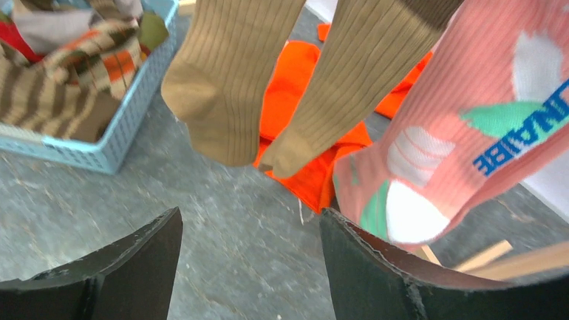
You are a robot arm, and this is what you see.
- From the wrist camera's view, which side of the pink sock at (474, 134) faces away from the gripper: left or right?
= right
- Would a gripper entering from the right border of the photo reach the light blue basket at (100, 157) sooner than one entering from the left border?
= no
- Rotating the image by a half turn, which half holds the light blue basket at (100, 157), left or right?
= right
